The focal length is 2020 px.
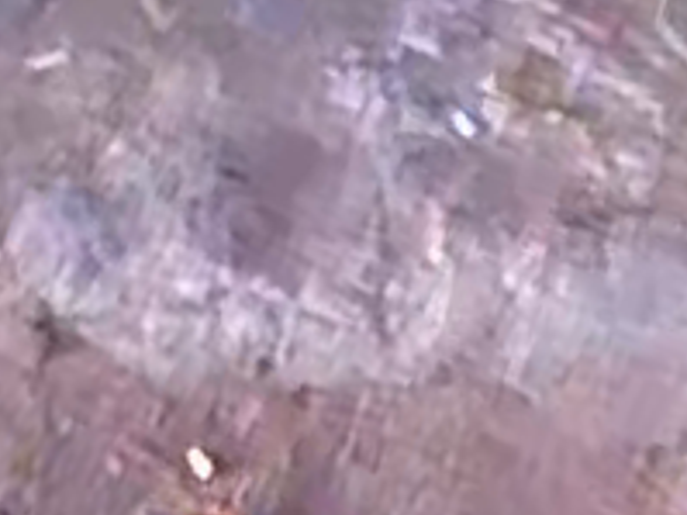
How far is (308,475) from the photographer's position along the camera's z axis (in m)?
1.330

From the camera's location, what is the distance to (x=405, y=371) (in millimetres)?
1321

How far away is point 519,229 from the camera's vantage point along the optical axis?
128.2cm

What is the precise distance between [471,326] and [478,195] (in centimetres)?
8.5

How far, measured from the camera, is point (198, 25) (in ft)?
4.407

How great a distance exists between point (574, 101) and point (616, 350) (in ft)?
0.536

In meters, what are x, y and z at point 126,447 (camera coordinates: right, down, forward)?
(-0.143, 0.125, 1.326)

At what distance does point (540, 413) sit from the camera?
132.8 cm

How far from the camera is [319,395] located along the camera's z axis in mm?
1326

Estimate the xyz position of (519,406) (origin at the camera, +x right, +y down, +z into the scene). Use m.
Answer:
(0.115, 0.097, 1.327)

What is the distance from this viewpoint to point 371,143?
1.314m

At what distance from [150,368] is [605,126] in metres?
0.336

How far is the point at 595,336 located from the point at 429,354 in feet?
0.351

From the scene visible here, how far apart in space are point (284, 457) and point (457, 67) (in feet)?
0.919

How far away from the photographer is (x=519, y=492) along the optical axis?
1.336m

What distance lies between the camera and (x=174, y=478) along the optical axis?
1.324m

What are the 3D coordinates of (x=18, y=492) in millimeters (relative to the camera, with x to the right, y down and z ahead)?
(-213, 154, 1320)
